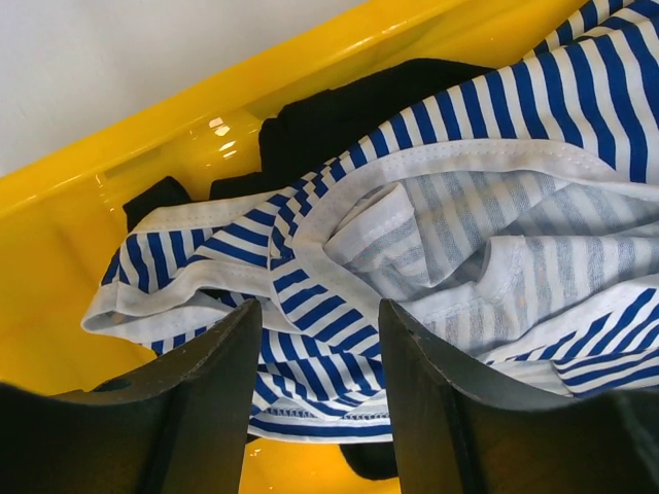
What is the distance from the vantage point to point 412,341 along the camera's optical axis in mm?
101

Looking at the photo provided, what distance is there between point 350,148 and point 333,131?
13mm

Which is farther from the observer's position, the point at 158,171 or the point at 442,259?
the point at 158,171

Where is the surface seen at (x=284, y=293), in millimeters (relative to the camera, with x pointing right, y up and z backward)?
(-18, -18, -165)

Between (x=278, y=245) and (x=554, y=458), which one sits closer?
(x=554, y=458)

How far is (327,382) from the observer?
184 mm

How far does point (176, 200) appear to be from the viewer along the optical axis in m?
0.178

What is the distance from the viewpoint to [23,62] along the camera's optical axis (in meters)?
0.177

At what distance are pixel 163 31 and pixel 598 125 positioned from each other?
178 millimetres

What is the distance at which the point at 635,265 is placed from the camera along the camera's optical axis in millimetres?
140

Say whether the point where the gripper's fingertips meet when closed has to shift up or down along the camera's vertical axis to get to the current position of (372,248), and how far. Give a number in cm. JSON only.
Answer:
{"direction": "up", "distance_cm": 2.1}

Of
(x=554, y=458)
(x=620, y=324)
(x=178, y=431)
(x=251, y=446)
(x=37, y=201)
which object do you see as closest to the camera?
(x=554, y=458)

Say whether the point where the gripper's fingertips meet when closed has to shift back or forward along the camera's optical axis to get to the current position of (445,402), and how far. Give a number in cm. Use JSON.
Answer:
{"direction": "back", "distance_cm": 8.0}

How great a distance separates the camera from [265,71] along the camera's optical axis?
0.398 ft

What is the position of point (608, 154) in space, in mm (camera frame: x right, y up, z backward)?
(97, 33, -139)

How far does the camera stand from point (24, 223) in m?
0.161

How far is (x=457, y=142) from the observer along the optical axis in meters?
0.153

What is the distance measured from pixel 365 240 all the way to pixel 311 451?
0.479 ft

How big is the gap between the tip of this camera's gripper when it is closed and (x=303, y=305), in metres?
0.017

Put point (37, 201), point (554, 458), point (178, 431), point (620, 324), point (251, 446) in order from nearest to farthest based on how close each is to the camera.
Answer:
point (554, 458), point (178, 431), point (37, 201), point (620, 324), point (251, 446)

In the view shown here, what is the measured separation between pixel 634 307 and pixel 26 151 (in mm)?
268

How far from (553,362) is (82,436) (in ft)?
0.656

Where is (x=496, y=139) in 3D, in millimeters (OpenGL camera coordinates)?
(62, 41, -149)

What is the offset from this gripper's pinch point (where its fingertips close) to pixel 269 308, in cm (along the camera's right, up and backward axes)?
(-2.2, -0.5, -2.6)

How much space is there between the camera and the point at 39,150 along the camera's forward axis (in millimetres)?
186

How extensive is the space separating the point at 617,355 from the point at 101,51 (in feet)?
0.899

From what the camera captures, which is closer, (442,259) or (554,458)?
(554,458)
